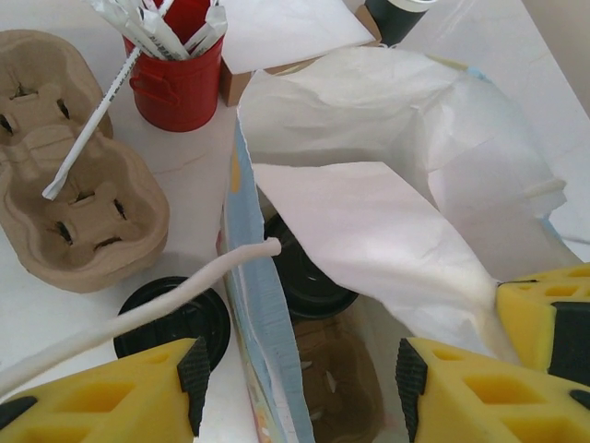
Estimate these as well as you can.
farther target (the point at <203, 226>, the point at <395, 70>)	the point at <203, 226>
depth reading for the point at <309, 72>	15.0 cm
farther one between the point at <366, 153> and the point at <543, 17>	the point at <543, 17>
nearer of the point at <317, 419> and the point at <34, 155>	the point at <34, 155>
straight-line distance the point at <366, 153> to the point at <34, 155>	24.3 cm
